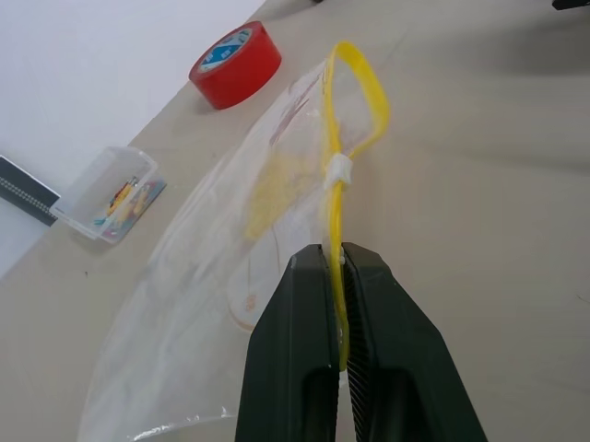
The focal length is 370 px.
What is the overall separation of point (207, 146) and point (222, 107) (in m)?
0.069

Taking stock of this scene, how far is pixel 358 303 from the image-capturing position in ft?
0.228

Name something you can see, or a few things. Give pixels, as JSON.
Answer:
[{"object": "yellow zipper strip", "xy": [355, 119]}, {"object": "small white slider", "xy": [340, 169]}]

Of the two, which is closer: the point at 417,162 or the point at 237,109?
the point at 417,162

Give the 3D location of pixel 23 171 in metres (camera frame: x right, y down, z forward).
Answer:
(-0.467, -0.087, 0.619)

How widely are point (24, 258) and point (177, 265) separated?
35.7 cm

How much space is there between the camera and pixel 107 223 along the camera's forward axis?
34.8 centimetres

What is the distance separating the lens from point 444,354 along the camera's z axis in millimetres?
62

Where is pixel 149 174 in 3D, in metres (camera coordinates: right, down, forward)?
(-0.146, -0.048, 0.365)

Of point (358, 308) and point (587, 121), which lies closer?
point (358, 308)

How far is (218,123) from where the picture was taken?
0.407m

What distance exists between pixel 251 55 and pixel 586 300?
0.369m

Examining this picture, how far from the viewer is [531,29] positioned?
220 millimetres

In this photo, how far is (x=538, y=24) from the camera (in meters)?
0.220

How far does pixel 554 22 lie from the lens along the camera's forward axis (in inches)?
8.40

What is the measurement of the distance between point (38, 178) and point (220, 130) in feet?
1.503

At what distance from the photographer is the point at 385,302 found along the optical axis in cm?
6.9
